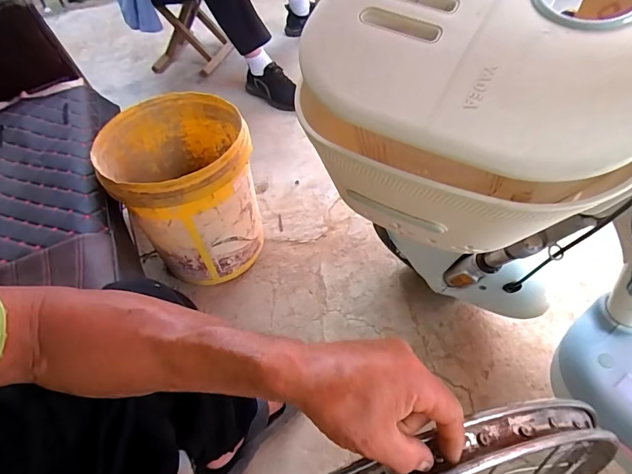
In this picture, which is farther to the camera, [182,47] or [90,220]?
[182,47]

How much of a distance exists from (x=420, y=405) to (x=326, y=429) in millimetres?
67

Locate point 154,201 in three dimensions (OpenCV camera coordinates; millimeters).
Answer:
(-301, -67, 780)

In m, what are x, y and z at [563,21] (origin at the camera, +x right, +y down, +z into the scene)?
(0.210, -0.183, 0.343)

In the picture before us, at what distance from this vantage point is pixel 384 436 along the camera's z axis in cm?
27.8

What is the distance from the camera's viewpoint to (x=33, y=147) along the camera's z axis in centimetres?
94.5

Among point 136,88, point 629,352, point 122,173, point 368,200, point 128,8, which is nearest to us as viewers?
point 368,200

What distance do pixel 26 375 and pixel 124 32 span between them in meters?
2.109

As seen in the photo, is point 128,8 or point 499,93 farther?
point 128,8

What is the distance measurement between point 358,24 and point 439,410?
12.92 inches

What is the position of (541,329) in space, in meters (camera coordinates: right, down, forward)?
(0.497, 0.204, 0.900)

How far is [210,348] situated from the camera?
0.313 meters

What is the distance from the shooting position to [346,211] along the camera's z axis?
46.25 inches

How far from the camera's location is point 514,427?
34.4cm

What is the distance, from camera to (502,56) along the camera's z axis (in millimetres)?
333

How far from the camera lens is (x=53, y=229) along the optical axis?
0.771 meters

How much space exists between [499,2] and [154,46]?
1.942 meters

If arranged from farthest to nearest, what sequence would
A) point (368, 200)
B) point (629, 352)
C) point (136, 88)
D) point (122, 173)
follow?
point (136, 88) → point (122, 173) → point (629, 352) → point (368, 200)

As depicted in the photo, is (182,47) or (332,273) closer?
(332,273)

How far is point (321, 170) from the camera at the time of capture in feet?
4.232

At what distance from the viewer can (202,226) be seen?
2.848ft

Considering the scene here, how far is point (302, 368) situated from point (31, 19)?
1185mm

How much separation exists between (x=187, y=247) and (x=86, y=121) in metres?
0.387
